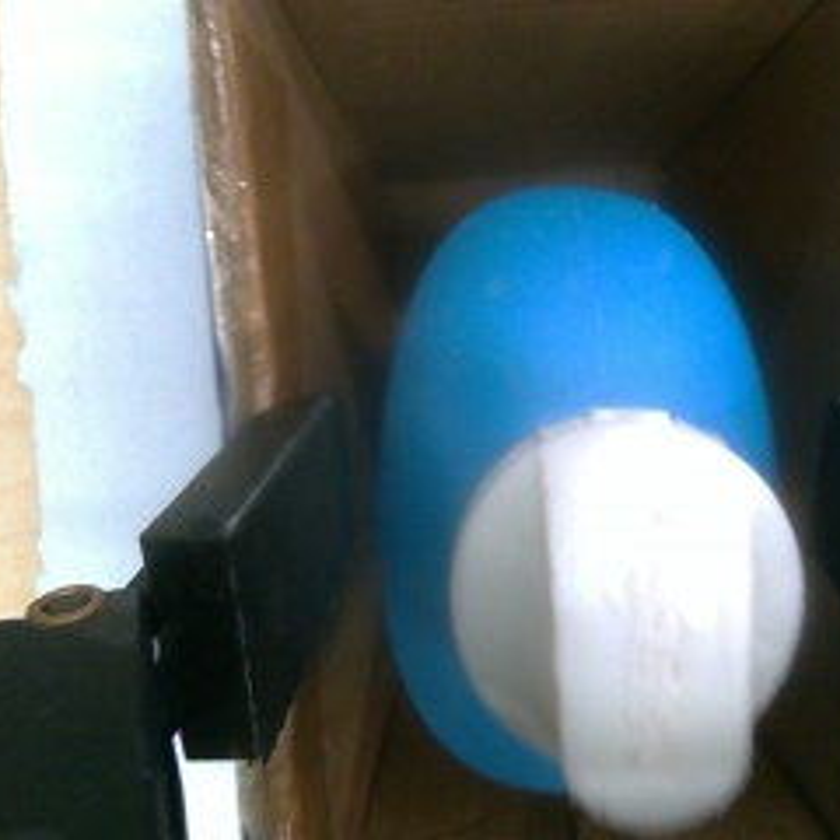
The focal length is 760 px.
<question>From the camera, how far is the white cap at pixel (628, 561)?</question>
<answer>The white cap at pixel (628, 561) sits 63mm from the camera.</answer>
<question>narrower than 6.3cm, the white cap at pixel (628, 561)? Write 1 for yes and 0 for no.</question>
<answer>1</answer>
